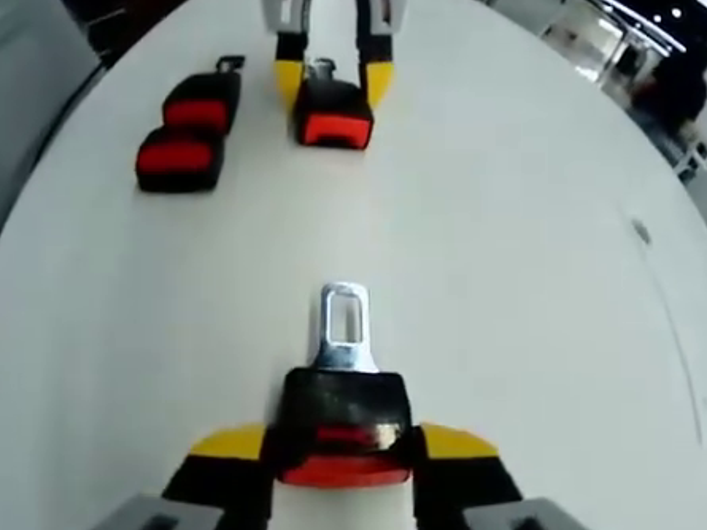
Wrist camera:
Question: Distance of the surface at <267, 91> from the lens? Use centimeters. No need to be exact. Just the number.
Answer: 26

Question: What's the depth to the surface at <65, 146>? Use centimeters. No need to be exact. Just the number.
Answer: 18

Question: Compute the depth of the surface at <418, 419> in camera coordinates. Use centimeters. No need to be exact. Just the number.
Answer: 14

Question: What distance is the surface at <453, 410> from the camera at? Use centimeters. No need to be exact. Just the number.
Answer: 15

